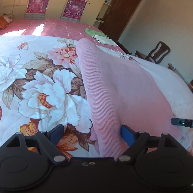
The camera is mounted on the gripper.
(1) Tell me how far into the scene the floral bedspread at (25, 83) sits, measured from the camera. No need to be exact.
Solution: I'd estimate 15 centimetres.
(2) Which sits in front relative to the camera, the spot at pixel (141, 30) or the spot at pixel (52, 79)?
Solution: The spot at pixel (52, 79) is nearer the lens.
(3) Checking: how far is the spot at pixel (171, 42) from my camera right now? No need to be exact.
Solution: It's about 175 centimetres away.
(4) How far is the spot at pixel (119, 42) located from the floral bedspread at (25, 83)? No need to be exact.
Solution: I'd say 357 centimetres.
(5) Out of the spot at pixel (119, 42) and the spot at pixel (56, 105), which is closer in?
Solution: Pretty sure it's the spot at pixel (56, 105).
(6) What's the camera's distance to the spot at pixel (73, 137)? No need to be exact.
Solution: It's 14 centimetres away.
